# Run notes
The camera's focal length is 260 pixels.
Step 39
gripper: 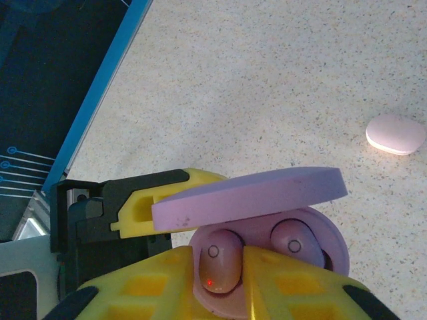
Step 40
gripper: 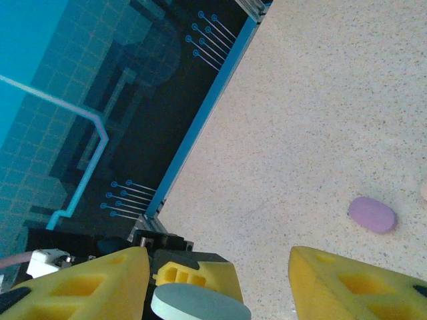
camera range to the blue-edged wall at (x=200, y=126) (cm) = 79
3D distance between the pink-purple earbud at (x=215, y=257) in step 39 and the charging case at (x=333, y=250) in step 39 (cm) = 4
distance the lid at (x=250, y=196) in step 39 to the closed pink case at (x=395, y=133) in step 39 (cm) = 31
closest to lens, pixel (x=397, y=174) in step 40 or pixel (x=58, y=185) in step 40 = pixel (x=397, y=174) in step 40
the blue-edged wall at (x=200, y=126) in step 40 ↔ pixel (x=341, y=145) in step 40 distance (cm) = 44
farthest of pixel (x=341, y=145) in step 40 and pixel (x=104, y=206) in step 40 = pixel (x=104, y=206) in step 40
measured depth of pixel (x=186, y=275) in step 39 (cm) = 7
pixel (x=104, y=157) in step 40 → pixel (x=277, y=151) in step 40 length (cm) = 47
